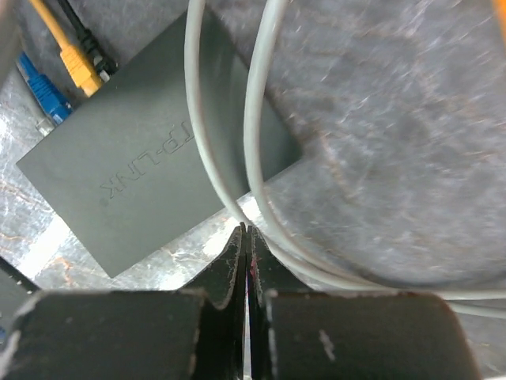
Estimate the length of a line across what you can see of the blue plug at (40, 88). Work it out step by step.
Physical span ≈ 1.3 cm
Endpoints: (34, 94), (50, 80)
Apparent span = √((50 - 34)² + (94 - 80)²) = 21 px
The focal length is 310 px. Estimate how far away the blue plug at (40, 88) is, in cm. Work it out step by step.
Distance = focal length × physical span / apparent span = 310 × 1.3 / 21 = 19.2 cm
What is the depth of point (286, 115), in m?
0.192
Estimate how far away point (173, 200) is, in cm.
19.2
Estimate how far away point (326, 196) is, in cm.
20.4
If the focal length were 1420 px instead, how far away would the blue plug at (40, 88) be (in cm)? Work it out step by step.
Distance = focal length × physical span / apparent span = 1420 × 1.3 / 21 = 87.9 cm
